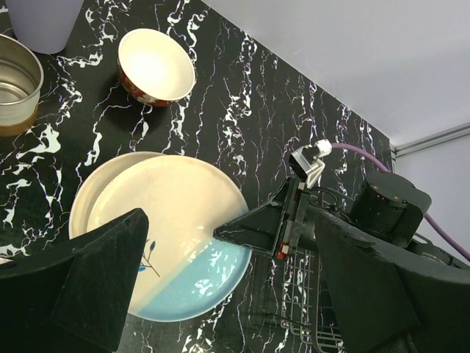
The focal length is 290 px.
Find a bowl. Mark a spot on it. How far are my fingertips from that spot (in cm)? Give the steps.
Where the fingertips would meet: pixel (232, 216), depth ≈ 14.9 cm
Bowl: pixel (157, 75), depth ≈ 45.2 cm
Forward = object depth − fingertip depth = 45.2 − 14.9 = 30.3 cm
Right of the fingertips ≈ -12.2 cm
Down from the fingertips ≈ -18.4 cm
Distance = √(forward² + right² + down²) = √(30.3² + (-12.2)² + (-18.4)²) = 37.5 cm
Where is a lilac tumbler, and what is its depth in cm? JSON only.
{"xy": [42, 23], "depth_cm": 33.4}
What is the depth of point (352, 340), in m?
0.104
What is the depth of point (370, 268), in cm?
9.1
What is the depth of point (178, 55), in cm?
44.9
